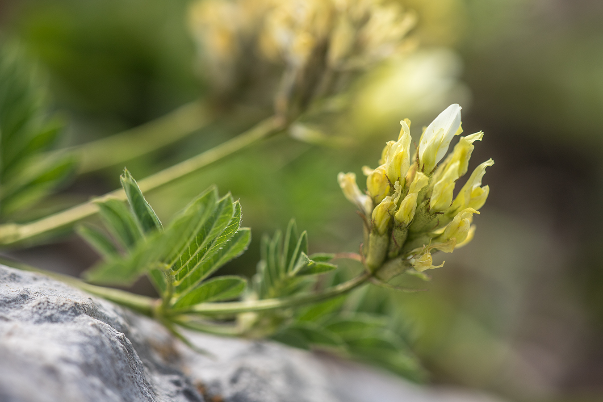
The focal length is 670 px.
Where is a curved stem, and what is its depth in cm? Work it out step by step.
Position in the image: (271, 302)
Endpoints: (168, 312), (369, 278)
Size in pixels = √((369 - 168)² + (312 - 278)²) = 204 px
Actual size ≈ 3.5 cm
Depth = focal length × actual size / size in pixels = 670 × 3.5 / 204 = 11.5 cm
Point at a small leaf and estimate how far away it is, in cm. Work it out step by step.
Position in the image: (203, 238)
Endpoints: (176, 279), (232, 197)
Size in pixels = √((232 - 176)² + (279 - 197)²) = 99 px
Actual size ≈ 1.5 cm
Depth = focal length × actual size / size in pixels = 670 × 1.5 / 99 = 10.2 cm
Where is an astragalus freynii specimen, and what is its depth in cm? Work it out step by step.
Position in the image: (418, 197)
Endpoints: (375, 270), (461, 108)
Size in pixels = √((461 - 375)² + (270 - 108)²) = 183 px
Actual size ≈ 3.0 cm
Depth = focal length × actual size / size in pixels = 670 × 3.0 / 183 = 11.0 cm
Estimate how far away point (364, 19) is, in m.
0.163
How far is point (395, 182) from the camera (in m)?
0.110
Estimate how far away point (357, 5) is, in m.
0.160
